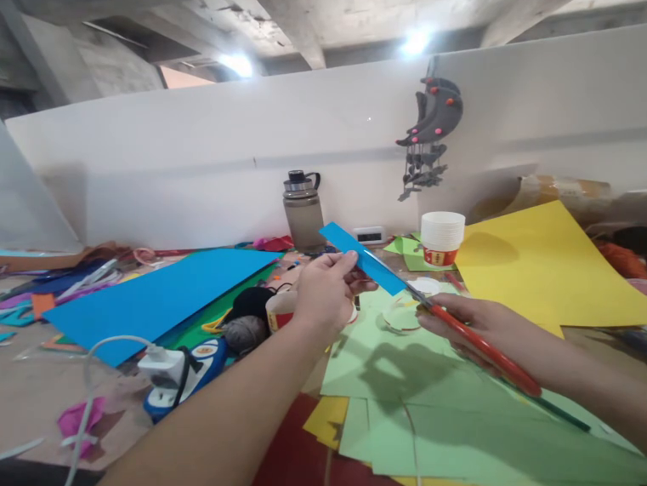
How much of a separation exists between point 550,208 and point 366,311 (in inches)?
15.65

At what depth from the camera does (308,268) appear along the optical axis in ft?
1.059

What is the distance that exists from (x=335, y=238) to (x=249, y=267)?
29.5 cm

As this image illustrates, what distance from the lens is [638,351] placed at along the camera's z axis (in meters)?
0.307

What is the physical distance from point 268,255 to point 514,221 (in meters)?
0.507

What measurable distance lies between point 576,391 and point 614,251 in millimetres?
451

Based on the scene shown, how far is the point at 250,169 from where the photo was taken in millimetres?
621

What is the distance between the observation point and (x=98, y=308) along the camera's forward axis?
49.9 centimetres

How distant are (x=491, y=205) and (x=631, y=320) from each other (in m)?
0.347

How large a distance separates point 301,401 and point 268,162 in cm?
56.8

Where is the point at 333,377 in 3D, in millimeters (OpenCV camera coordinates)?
(11, 194, 317)

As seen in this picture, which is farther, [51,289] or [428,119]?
[51,289]

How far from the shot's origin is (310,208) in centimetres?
60.5

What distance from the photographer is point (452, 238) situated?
46.8 cm

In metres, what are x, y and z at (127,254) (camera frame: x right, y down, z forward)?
(-0.513, 0.036, 0.720)

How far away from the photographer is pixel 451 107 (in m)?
0.384

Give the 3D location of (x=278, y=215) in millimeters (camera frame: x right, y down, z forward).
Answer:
(-110, -91, 661)

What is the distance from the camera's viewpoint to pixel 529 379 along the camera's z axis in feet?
0.673

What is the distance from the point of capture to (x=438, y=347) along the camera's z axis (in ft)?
1.111
